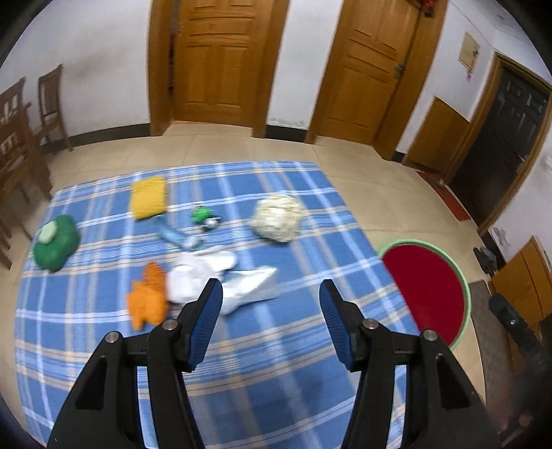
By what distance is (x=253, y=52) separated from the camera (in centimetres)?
123.3

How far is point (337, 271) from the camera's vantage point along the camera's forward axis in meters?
0.253

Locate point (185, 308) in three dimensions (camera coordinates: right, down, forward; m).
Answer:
(-0.040, 0.037, 0.087)

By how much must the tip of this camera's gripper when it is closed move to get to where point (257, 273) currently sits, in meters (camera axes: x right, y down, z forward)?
(-0.015, 0.008, 0.070)

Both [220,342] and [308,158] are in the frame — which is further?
[308,158]

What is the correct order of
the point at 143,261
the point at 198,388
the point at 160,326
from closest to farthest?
1. the point at 160,326
2. the point at 198,388
3. the point at 143,261

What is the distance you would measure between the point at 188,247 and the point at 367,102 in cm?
214.9

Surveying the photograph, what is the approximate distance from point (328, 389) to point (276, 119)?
172.8cm

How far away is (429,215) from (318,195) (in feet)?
5.285

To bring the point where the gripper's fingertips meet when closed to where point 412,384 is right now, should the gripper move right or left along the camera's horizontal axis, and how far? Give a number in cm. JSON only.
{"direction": "right", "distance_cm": 5.1}

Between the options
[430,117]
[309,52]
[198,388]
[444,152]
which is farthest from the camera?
[444,152]

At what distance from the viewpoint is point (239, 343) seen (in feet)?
0.595

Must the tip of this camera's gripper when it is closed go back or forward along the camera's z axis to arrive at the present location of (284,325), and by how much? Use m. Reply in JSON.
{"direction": "forward", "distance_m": 0.070}

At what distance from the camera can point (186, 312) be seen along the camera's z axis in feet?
0.277

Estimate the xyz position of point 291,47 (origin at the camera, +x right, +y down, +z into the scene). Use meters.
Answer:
(0.125, -1.269, 1.081)

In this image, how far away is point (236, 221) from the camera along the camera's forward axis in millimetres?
282

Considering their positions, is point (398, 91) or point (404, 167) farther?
point (404, 167)

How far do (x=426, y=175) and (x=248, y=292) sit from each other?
8.552 feet

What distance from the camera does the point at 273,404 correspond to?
144mm

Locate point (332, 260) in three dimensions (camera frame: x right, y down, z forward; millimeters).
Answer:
(76, 41, 264)

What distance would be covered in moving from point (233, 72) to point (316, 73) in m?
0.680

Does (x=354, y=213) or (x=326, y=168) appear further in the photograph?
(x=326, y=168)

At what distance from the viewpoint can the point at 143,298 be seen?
154mm

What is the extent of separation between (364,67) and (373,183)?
1092mm

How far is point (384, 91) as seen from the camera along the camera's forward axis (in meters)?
1.559

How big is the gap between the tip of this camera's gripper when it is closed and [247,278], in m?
0.071

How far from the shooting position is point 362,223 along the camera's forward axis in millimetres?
1175
